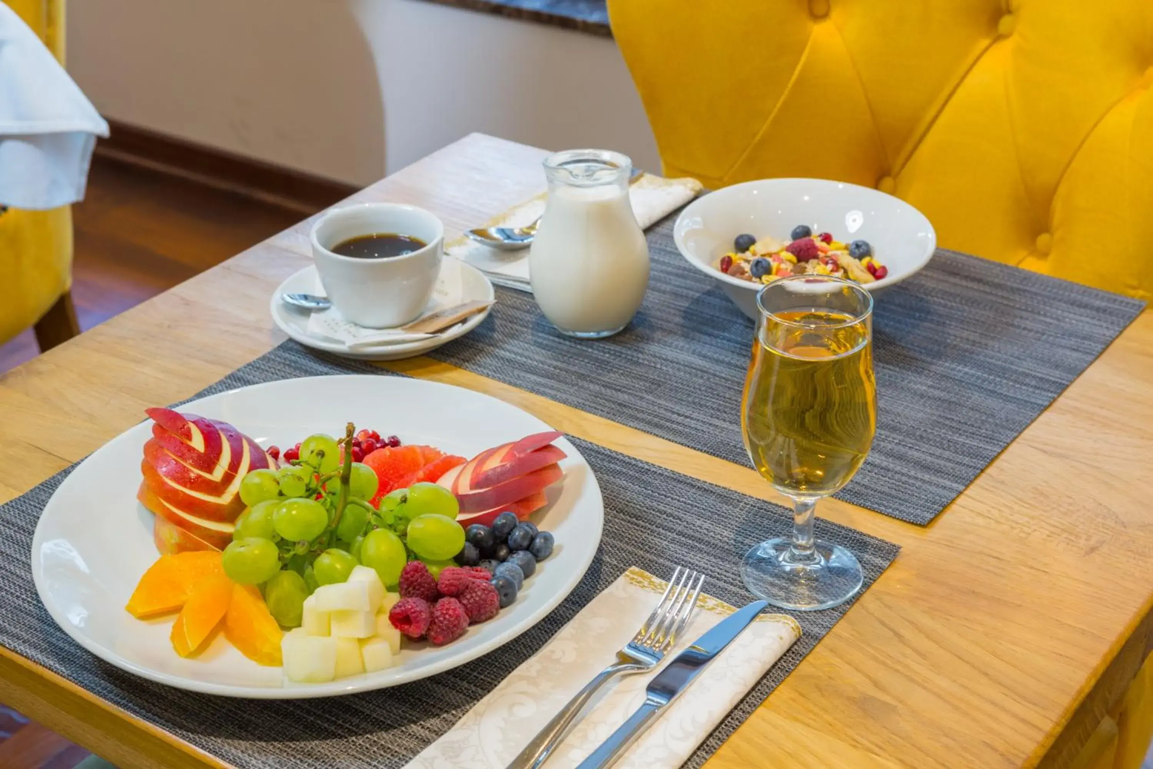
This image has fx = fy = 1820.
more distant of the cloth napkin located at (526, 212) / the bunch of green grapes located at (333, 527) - The cloth napkin.
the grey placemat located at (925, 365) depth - 117.4 centimetres.
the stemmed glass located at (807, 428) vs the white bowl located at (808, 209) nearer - The stemmed glass.
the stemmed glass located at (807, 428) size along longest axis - 17.4 centimetres.
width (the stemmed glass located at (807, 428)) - 7.0 centimetres.
